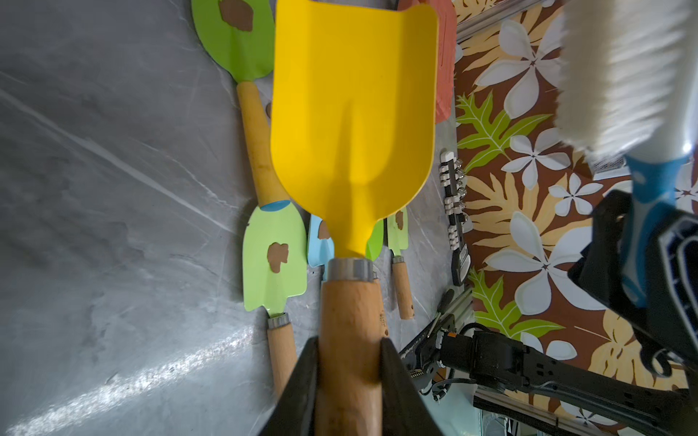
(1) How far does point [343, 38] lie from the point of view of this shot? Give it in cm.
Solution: 11.0 cm.
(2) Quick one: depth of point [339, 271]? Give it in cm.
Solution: 8.8 cm.
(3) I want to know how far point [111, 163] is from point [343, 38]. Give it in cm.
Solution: 15.4 cm.
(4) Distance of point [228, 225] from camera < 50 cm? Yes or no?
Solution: Yes.
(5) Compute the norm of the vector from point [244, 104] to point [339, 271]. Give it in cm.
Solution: 17.5 cm.
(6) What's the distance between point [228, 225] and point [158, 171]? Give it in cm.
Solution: 5.9 cm.
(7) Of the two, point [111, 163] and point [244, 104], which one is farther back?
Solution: Point [244, 104].
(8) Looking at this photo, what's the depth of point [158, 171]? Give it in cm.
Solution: 16.6 cm.
